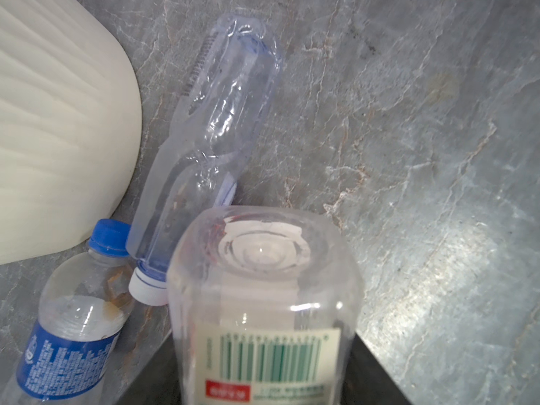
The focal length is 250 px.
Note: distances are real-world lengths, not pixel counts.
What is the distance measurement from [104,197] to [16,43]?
0.105 m

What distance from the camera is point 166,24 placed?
0.213 meters

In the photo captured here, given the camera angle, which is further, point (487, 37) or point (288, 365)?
point (487, 37)

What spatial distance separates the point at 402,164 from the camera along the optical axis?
0.173 metres

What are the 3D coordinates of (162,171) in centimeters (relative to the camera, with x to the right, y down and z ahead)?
(-6.7, -1.8, 15.0)

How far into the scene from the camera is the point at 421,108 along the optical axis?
17.2cm

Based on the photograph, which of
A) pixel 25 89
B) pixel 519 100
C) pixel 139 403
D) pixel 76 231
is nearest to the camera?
pixel 139 403

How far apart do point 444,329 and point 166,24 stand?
30.4 cm

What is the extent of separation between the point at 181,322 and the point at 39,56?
156 mm

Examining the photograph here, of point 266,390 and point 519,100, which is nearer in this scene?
point 266,390

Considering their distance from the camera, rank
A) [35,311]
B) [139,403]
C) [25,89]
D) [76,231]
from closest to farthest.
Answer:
[139,403] < [25,89] < [76,231] < [35,311]

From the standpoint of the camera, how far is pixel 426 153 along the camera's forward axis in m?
0.171

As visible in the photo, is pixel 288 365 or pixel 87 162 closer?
pixel 288 365

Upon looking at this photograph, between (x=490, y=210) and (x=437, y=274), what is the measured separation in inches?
1.92

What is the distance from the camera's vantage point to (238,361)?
6.4cm

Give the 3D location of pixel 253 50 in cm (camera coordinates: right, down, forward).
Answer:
(-1.0, -8.6, 15.0)

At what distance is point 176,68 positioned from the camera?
210 mm

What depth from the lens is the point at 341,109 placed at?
18.2cm

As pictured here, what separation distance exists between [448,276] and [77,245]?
0.993 feet

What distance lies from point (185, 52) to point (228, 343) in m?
0.221

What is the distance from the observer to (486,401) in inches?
6.31

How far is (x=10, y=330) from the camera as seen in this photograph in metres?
0.240

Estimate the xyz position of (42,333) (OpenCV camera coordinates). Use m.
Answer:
(-0.153, 0.083, 0.159)
